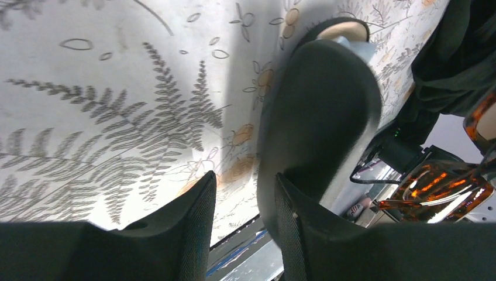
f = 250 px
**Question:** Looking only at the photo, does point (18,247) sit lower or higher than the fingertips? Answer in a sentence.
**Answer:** Point (18,247) is lower in the photo.

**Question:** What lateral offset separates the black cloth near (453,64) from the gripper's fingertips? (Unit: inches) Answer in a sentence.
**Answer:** The left-right offset of the black cloth near (453,64) with respect to the end effector is 10.6 inches right.

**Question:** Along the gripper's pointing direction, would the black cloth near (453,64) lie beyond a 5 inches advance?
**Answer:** yes

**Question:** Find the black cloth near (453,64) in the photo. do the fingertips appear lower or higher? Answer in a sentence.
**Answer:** The fingertips are lower in the photo.

